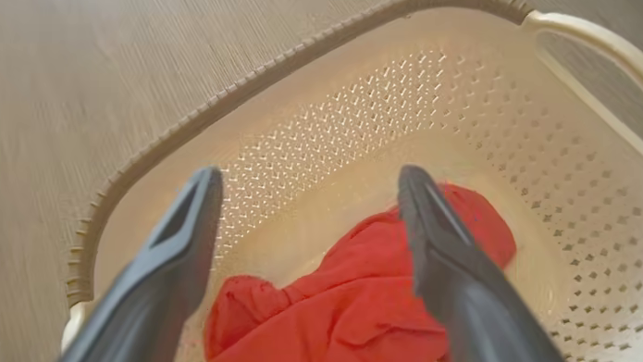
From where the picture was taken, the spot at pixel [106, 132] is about 439 millimeters away.
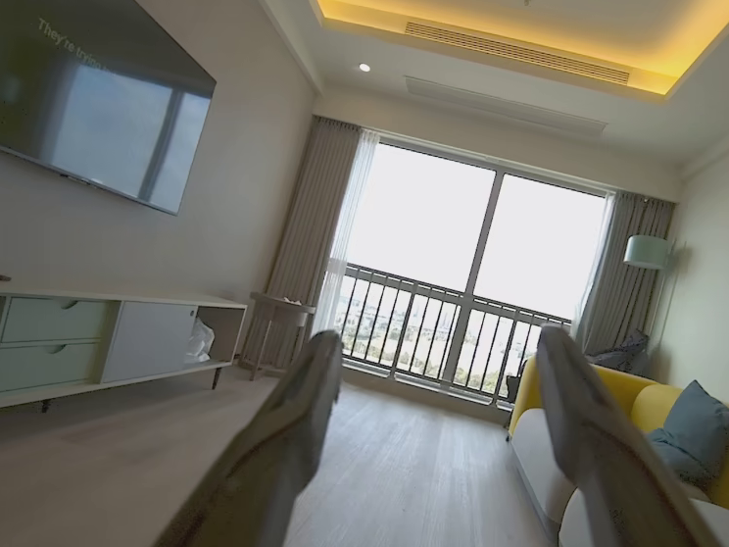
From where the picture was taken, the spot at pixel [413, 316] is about 3781 millimeters away.
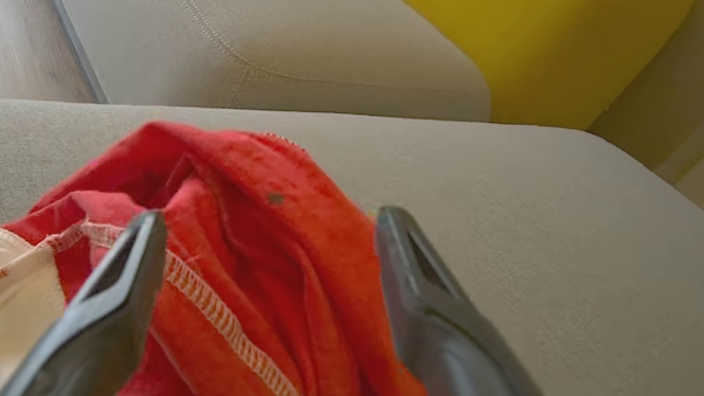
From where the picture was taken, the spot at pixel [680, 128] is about 1040 millimeters away.
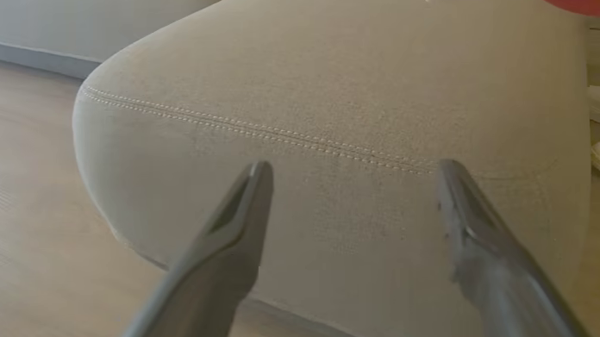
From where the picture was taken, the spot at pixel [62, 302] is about 697 millimeters away.
